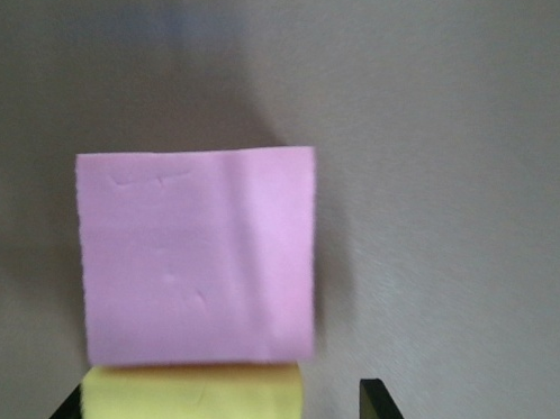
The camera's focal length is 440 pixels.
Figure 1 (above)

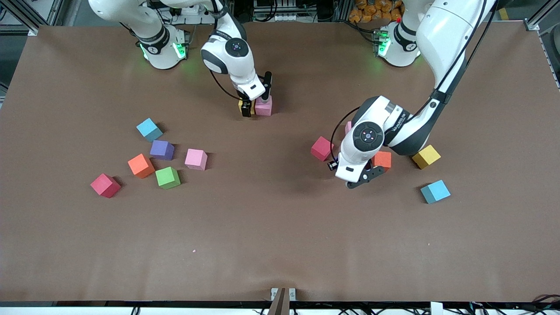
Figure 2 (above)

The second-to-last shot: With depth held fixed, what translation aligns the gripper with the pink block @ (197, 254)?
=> I'd say 0.3 in to the left and 2.3 in up.
